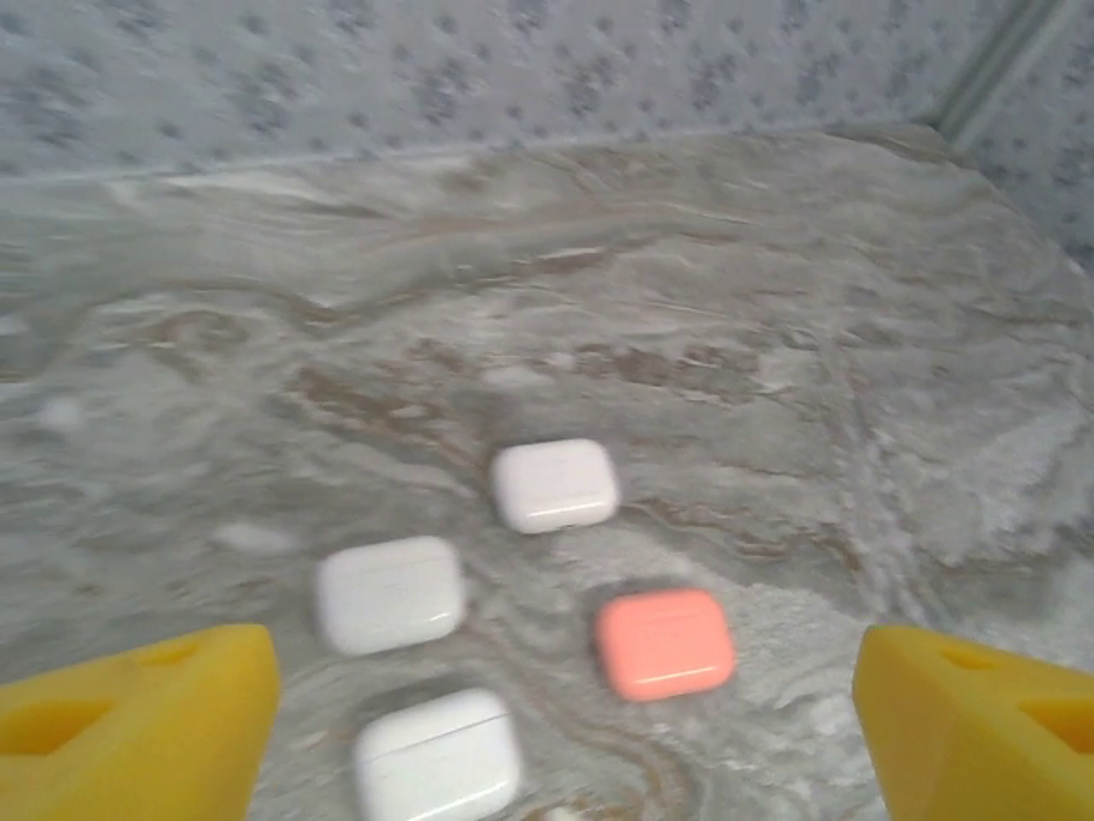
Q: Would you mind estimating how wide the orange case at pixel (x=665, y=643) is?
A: A gripper closing on the orange case at pixel (x=665, y=643) needs an opening of about 58 mm.
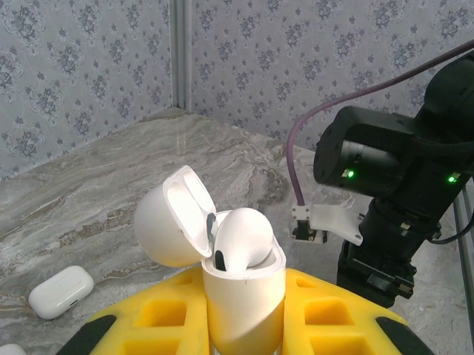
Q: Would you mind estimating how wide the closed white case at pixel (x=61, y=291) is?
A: A gripper closing on the closed white case at pixel (x=61, y=291) needs an opening of about 39 mm.
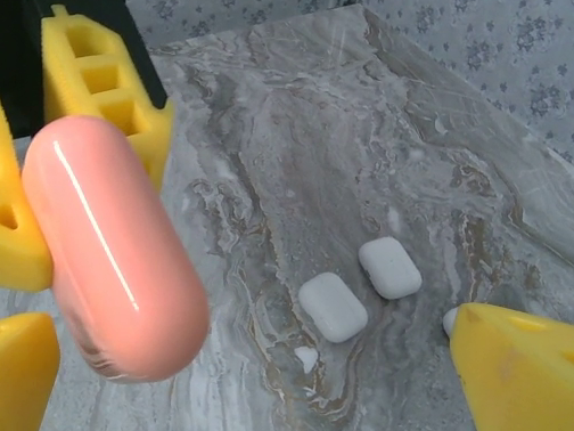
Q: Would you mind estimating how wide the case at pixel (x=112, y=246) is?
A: A gripper closing on the case at pixel (x=112, y=246) needs an opening of about 26 mm.
